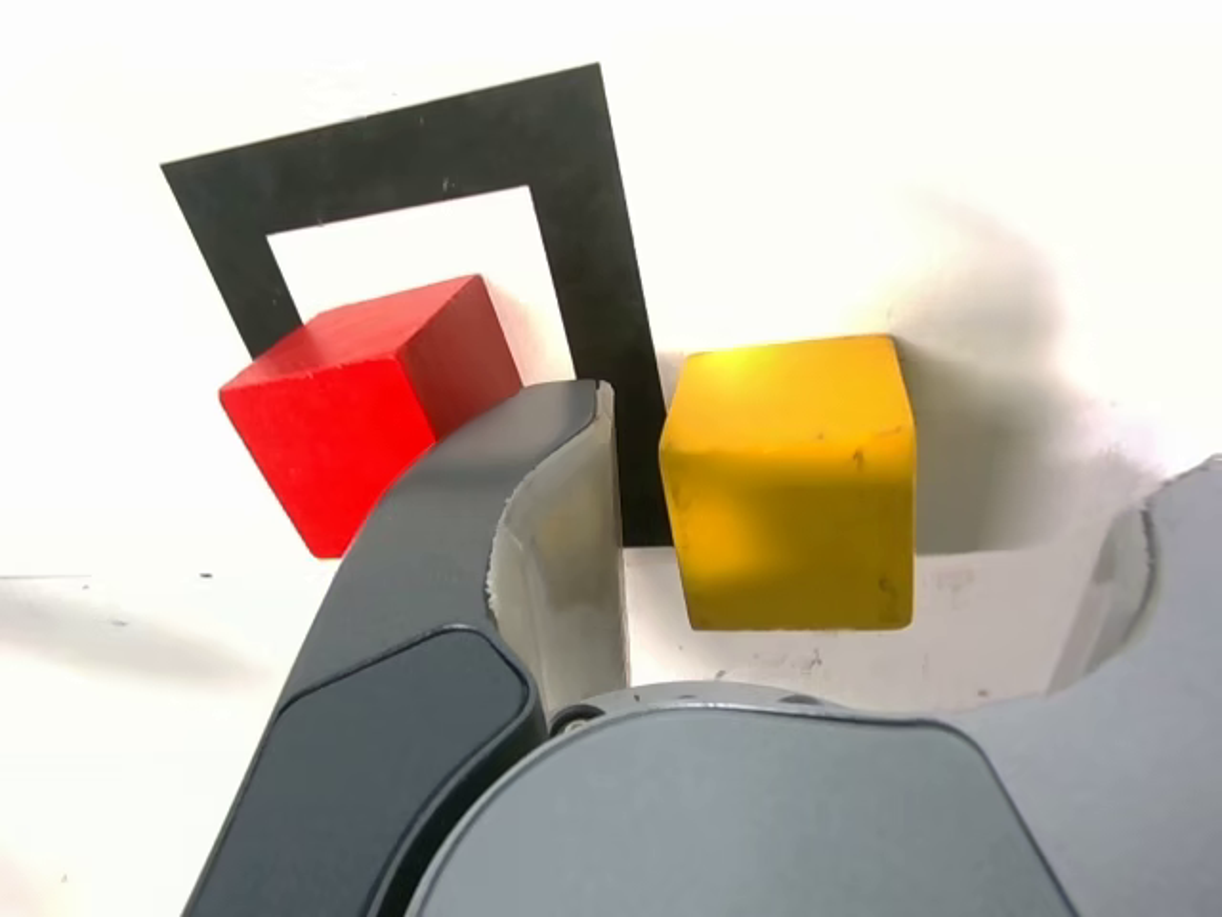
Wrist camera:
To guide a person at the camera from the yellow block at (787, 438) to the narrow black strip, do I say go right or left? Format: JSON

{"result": "left"}

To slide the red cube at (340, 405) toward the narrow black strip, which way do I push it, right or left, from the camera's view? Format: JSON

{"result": "right"}

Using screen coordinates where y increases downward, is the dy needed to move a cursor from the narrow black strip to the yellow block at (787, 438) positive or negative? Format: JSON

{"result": "positive"}

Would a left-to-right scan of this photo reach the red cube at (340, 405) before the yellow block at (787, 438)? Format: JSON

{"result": "yes"}

